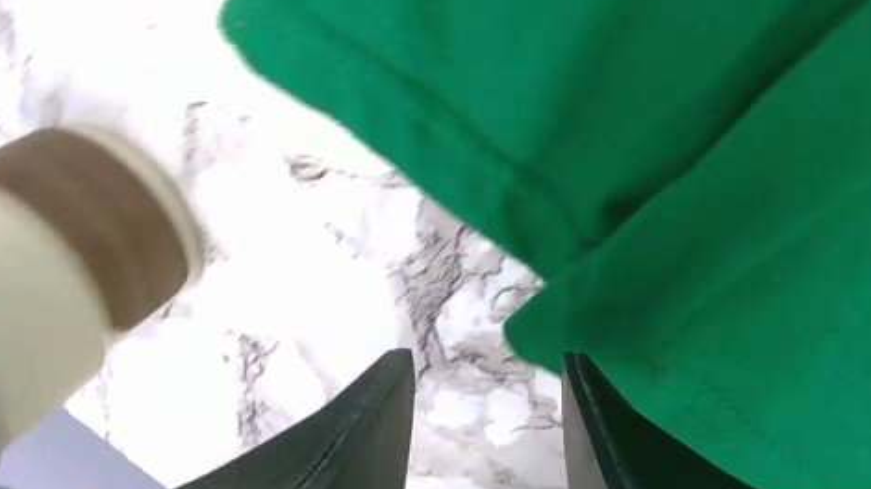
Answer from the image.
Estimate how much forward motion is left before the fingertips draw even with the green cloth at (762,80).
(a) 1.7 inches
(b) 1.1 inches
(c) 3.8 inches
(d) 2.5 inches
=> (b) 1.1 inches
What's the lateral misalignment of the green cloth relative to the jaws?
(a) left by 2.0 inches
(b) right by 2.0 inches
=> (b) right by 2.0 inches
